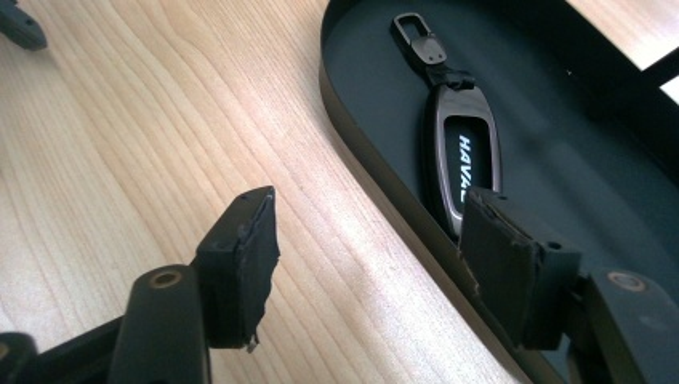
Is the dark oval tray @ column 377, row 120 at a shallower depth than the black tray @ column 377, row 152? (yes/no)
No.
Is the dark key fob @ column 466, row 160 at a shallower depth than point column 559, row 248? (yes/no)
No.
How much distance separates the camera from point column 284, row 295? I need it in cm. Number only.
16.8
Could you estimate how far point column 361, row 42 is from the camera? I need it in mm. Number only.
217
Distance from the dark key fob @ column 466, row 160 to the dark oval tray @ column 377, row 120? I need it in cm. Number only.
5.5
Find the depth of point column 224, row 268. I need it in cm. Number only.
6.8
